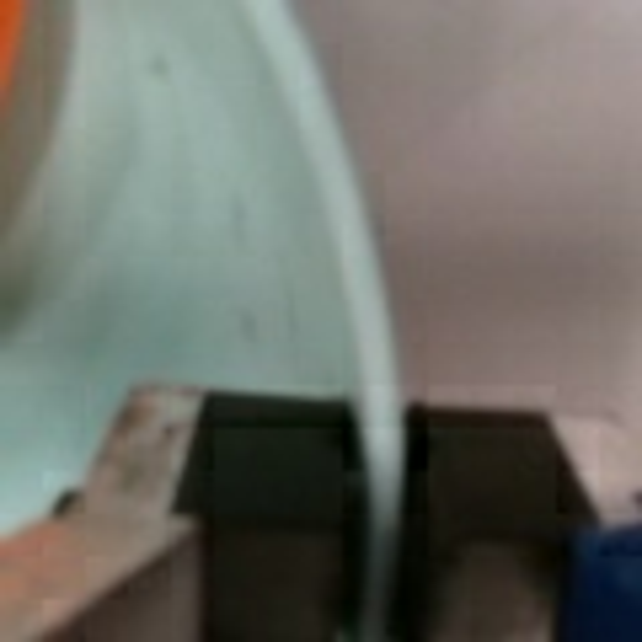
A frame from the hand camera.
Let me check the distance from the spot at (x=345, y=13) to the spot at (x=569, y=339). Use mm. 63 millimetres.
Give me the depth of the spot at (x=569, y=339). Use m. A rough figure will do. 0.13 metres.
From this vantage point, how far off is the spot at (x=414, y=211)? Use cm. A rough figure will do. 13 centimetres.
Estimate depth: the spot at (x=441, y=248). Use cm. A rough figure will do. 13 centimetres.
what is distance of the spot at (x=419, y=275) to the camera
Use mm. 134 millimetres.
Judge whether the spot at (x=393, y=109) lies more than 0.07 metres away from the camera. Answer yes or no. Yes.
